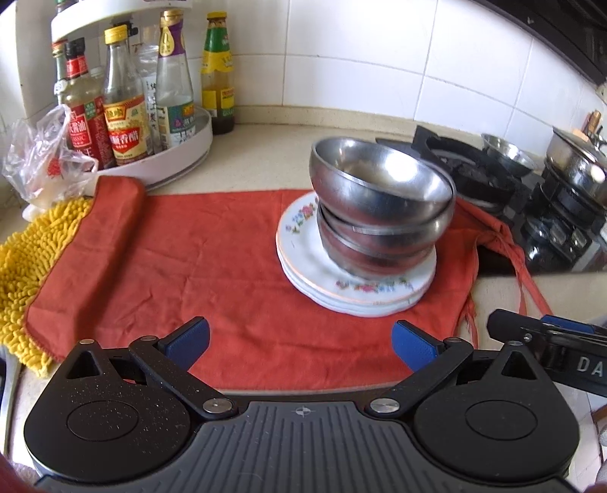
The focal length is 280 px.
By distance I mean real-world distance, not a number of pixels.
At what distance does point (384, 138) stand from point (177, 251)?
50.0cm

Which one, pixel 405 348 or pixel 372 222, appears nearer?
pixel 405 348

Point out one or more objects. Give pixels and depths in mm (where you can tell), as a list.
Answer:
- yellow mop cloth [23,273]
- red cloth [190,273]: 288 mm
- plastic bag [42,159]

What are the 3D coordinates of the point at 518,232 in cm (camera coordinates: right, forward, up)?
(37.8, 39.1, 4.0)

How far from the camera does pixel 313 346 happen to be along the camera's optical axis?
0.801 feet

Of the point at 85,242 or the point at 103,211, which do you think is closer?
the point at 85,242

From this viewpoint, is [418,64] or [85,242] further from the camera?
[418,64]

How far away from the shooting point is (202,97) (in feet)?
1.593

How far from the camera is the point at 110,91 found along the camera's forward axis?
10.25 inches

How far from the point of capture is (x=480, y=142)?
64.2cm

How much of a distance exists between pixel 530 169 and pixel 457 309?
1.844ft

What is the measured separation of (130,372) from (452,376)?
106 mm

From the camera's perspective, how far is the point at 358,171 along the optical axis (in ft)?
0.791

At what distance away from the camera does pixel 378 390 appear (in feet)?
0.720

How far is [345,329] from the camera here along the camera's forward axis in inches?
10.03

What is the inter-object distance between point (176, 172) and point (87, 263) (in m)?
0.202

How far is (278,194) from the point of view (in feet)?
1.282

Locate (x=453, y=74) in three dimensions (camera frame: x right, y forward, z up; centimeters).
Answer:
(37.2, 52.1, 44.6)
